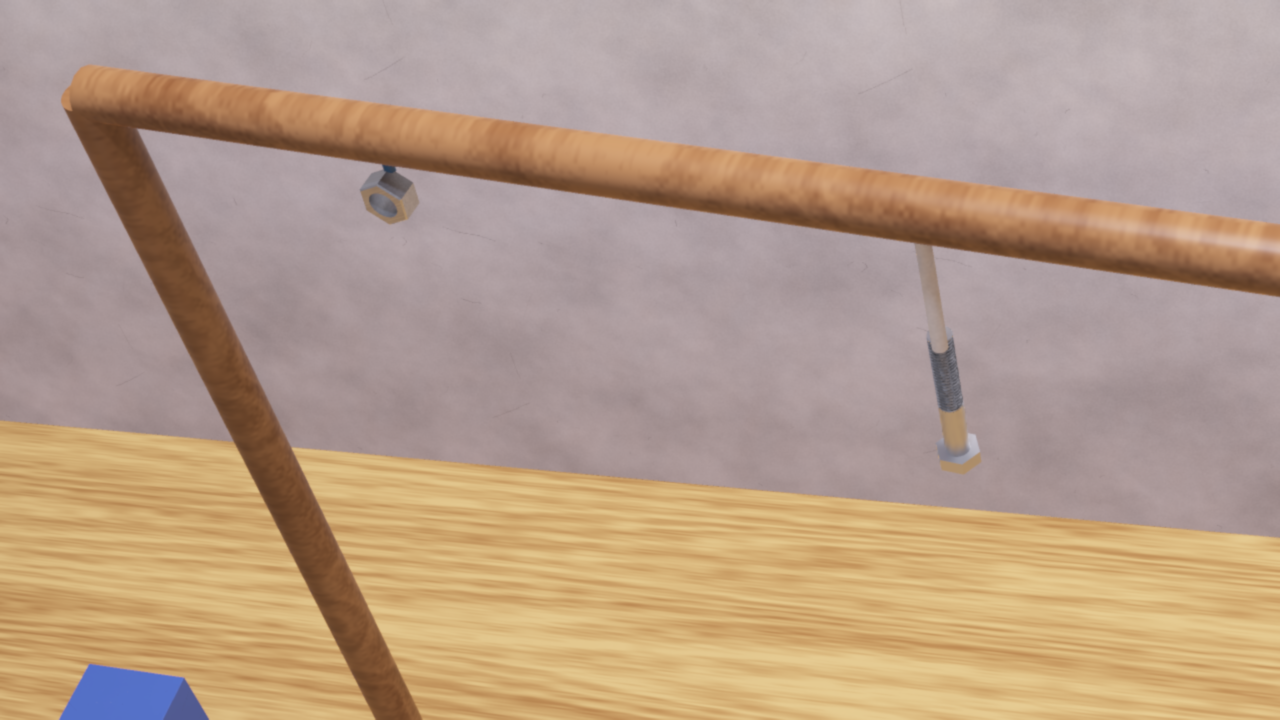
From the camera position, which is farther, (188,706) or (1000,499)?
(1000,499)

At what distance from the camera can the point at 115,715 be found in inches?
31.85

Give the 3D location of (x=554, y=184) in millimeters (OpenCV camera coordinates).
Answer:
(-16, -32, 409)

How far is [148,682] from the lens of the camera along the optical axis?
0.816 metres

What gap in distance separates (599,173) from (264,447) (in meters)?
0.160

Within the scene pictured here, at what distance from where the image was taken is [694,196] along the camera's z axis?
0.395m

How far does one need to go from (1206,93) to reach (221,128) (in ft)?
1.821

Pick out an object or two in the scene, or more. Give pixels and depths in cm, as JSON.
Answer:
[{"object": "bolt", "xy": [948, 390], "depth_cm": 41.6}]

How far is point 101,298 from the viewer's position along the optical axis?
121.4 cm

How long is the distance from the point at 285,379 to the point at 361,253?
0.426ft

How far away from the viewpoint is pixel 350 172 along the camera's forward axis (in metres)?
1.079

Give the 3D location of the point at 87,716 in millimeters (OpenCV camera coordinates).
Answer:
(-201, 130, 811)

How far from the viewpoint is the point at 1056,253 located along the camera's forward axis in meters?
0.368

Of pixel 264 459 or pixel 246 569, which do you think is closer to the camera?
pixel 264 459

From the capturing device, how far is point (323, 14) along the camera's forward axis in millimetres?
1004

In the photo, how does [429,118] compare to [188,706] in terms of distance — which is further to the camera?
[188,706]

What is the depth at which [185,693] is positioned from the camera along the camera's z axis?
817 millimetres

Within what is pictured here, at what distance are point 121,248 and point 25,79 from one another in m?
0.116
